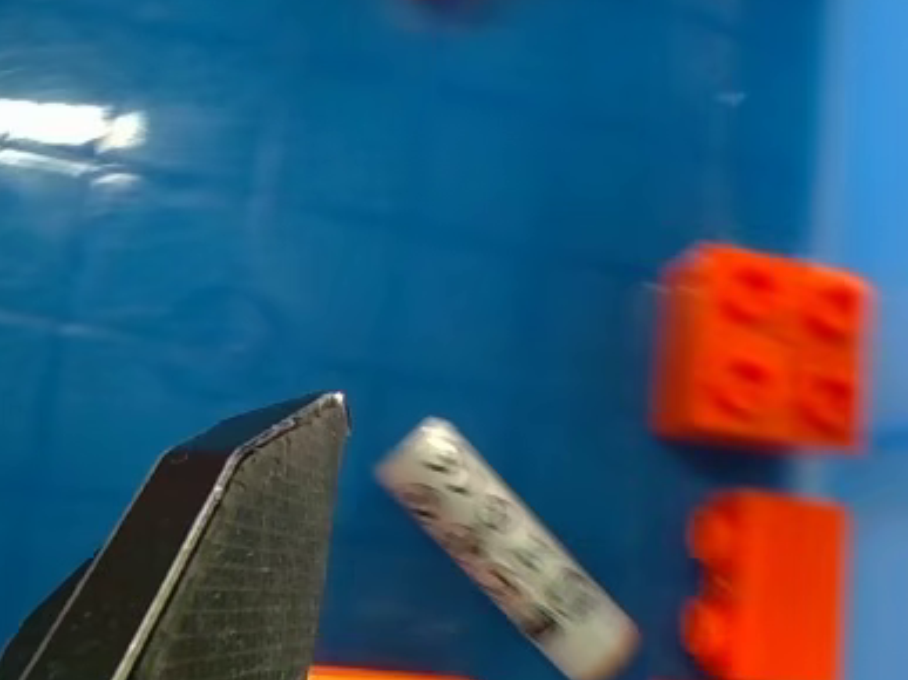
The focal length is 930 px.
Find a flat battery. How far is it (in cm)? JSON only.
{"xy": [503, 554], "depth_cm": 13.9}
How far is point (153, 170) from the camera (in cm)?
14.9
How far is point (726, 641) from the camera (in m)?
0.143
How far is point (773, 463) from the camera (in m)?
0.165
